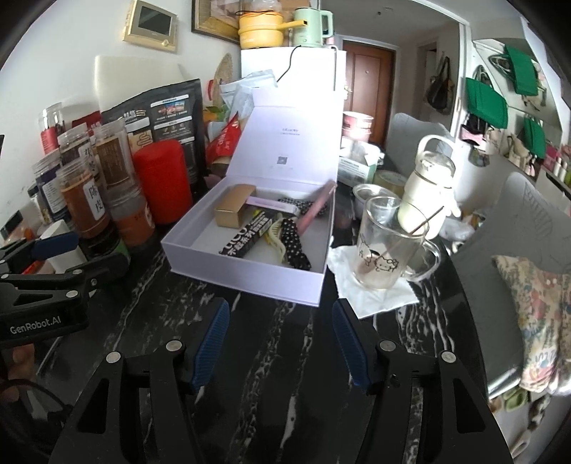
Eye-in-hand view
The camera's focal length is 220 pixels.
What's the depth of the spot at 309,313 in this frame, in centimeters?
Looks like 25.9 cm.

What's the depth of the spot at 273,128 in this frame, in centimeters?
Looks like 44.5 cm.

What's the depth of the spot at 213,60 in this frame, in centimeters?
Looks like 68.5 cm.

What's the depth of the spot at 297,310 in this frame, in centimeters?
Looks like 26.2 cm.

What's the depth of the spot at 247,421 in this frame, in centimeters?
Looks like 15.9 cm.

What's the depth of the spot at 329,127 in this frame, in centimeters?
Looks like 42.8 cm.

